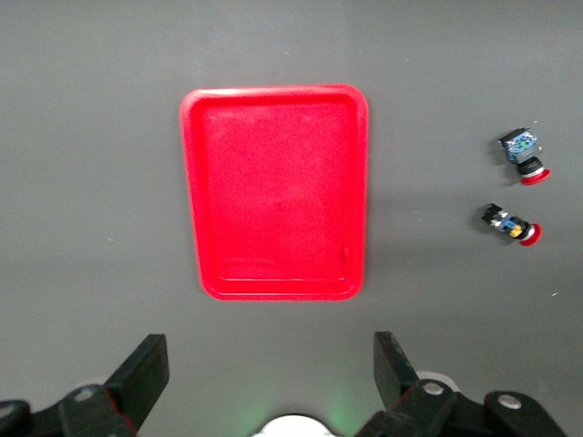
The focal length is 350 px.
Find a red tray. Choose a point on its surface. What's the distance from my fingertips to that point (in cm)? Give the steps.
Where the fingertips would meet: at (272, 355), depth ≈ 16.4 cm
Red tray: at (276, 154), depth ≈ 53.8 cm
Forward = object depth - fingertip depth = 53.8 - 16.4 = 37.4 cm
Right of the fingertips ≈ -1.7 cm
Down from the fingertips ≈ -16.6 cm
Straight-line distance = √(forward² + right² + down²) = √(37.4² + (-1.7)² + (-16.6)²) = 41.0 cm
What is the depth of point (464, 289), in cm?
58.9
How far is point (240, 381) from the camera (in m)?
0.676
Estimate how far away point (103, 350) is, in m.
0.673
